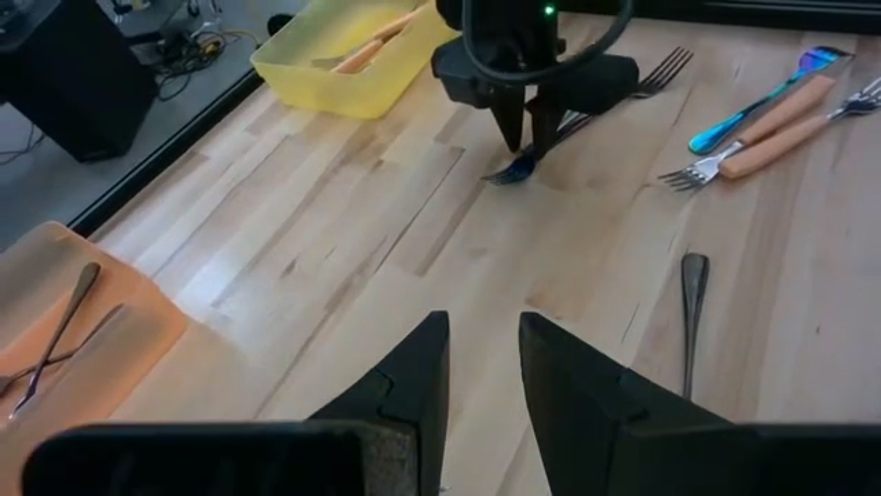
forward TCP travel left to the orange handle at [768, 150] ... 29.6cm
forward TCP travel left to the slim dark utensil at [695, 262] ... 22.5cm
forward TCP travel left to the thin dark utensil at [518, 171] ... 34.2cm
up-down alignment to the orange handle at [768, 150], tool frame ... up 0.7cm
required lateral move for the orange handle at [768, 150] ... right
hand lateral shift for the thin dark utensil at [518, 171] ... right 6.1cm
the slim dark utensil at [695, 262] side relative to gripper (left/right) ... right
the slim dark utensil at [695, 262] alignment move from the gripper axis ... right 18.4cm / down 6.9cm
